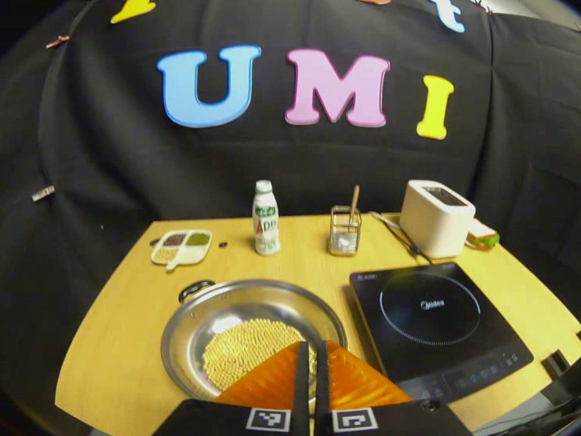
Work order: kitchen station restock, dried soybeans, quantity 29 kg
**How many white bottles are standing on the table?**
Just one bottle

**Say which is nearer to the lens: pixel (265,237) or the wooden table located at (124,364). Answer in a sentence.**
The wooden table located at (124,364) is the nearer one.

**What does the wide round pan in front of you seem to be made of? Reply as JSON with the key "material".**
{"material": "metal"}

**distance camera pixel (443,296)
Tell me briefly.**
Around 0.391 m.

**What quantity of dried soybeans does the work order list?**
29 kg

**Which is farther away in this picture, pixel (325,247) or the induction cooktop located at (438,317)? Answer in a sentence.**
I think pixel (325,247).

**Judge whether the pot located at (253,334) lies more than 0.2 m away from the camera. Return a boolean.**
True

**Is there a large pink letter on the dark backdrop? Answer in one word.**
Yes

